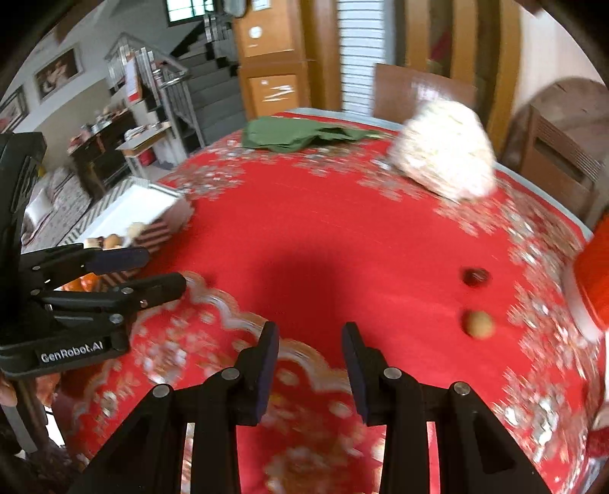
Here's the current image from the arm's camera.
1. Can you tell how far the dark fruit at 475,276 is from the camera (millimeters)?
The depth is 178 millimeters.
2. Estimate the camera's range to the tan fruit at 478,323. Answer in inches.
I'd estimate 5.9 inches.
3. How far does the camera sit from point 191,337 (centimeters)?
Estimated at 18.3 centimeters.
